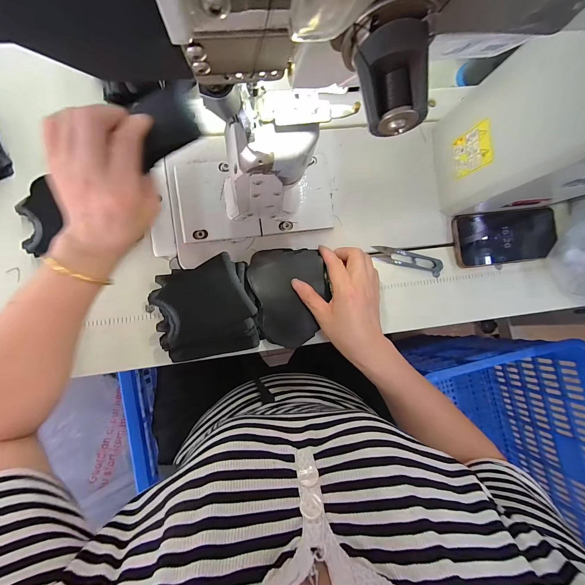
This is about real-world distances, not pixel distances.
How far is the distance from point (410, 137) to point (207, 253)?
31.9 centimetres

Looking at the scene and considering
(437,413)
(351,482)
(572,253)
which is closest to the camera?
(351,482)

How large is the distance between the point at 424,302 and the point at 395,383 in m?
0.140

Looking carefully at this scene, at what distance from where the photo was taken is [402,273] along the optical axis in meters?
0.405

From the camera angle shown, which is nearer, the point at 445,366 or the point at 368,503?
the point at 368,503

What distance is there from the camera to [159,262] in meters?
0.381

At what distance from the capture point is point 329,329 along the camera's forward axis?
1.116ft

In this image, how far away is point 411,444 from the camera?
0.248 m

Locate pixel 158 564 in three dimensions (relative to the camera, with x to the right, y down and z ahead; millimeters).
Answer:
(-80, 162, 170)

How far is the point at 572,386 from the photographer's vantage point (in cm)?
66.9

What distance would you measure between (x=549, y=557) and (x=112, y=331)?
446 millimetres

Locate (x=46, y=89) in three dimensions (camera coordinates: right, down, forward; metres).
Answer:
(-0.345, -0.285, 0.402)

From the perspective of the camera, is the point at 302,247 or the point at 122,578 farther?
the point at 302,247

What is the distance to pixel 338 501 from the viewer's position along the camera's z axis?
7.98 inches

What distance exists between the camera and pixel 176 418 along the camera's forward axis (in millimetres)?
475

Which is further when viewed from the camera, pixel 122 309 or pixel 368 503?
pixel 122 309

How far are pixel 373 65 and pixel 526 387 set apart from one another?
99.4 centimetres

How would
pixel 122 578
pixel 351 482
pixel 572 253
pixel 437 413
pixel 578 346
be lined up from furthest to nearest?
pixel 578 346, pixel 572 253, pixel 437 413, pixel 351 482, pixel 122 578

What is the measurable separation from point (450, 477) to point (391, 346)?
0.476 feet

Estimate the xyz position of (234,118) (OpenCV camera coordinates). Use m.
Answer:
(-0.039, -0.116, 0.191)

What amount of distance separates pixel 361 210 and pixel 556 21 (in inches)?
12.33

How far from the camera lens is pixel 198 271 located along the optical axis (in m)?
0.357

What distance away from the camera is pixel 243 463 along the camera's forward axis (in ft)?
0.729
